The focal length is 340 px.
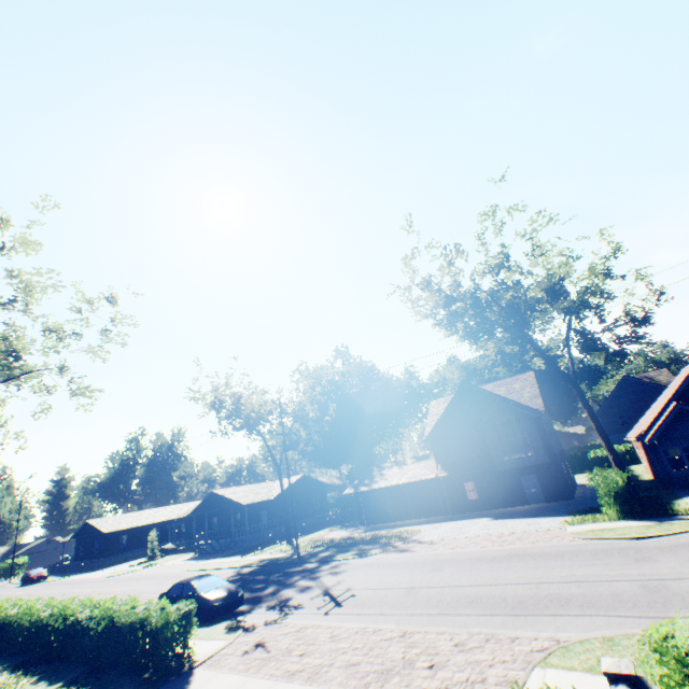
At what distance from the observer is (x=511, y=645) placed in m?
8.70

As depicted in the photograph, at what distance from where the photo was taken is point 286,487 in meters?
45.1

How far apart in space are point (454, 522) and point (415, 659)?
20684mm

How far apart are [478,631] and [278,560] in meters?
20.5

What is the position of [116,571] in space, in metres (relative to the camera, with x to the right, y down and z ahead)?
(-26.64, 26.52, 40.31)

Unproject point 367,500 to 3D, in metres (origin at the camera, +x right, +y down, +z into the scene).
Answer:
(2.47, 16.62, 36.81)

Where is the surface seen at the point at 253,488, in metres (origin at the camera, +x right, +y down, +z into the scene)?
(-12.08, 19.09, 45.75)

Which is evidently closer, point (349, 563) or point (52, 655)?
point (52, 655)

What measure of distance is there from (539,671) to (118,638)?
13.7 m

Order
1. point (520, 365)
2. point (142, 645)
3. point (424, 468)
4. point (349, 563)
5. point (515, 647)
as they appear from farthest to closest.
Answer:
point (520, 365) > point (424, 468) > point (349, 563) > point (142, 645) > point (515, 647)

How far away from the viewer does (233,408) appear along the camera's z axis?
3947 cm

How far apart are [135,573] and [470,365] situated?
6307 cm

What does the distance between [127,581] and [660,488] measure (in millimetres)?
44190

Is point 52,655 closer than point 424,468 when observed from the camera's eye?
Yes

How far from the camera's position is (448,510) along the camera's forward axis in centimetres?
3198

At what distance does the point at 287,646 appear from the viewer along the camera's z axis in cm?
1118

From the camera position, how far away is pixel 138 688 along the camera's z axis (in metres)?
10.6

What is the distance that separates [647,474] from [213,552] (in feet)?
148

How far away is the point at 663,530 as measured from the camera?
14.9 m

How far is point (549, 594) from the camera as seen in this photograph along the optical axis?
11133 mm

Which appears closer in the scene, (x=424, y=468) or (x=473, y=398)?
(x=473, y=398)

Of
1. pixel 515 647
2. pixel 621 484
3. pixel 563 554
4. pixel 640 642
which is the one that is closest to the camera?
pixel 640 642

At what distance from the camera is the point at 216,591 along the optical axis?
52.9ft
